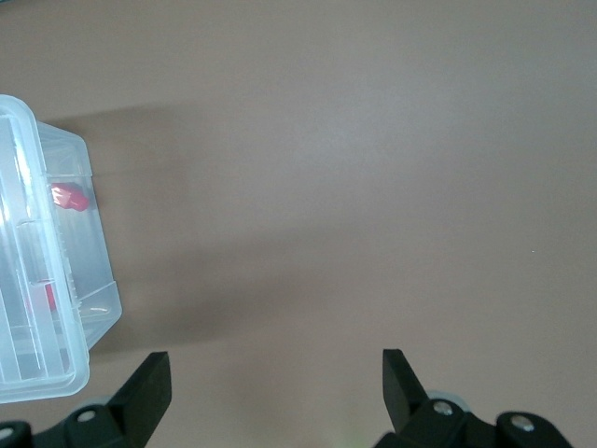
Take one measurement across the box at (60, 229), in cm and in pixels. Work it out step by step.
True size ≈ 38.9 cm
Edges: (60, 130), (60, 395)
Size in the image = 395 - 130 = 265 px
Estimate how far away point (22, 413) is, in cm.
67.4
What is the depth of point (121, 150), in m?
0.615
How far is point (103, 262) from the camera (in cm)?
62.8
